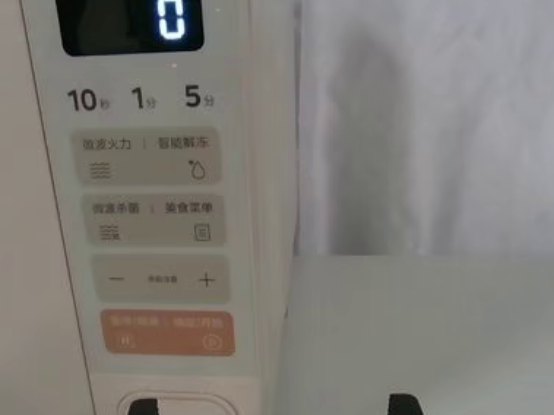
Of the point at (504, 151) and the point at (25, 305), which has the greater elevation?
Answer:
The point at (25, 305) is higher.
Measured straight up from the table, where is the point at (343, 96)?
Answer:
Its height is 4.9 inches.
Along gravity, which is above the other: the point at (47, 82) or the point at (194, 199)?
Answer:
It's the point at (47, 82).
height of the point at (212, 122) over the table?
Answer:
Its height is 7.2 inches.
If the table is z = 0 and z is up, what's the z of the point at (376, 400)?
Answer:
Its height is 0.0 inches.
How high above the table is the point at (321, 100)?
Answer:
It's 4.8 inches up.
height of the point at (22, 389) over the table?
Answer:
It's 2.1 inches up.
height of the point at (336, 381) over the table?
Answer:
It's 0.0 inches up.
